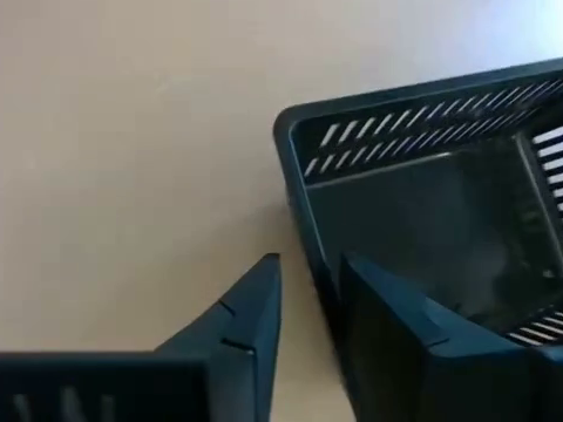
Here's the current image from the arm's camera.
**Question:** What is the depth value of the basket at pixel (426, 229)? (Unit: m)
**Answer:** 0.166

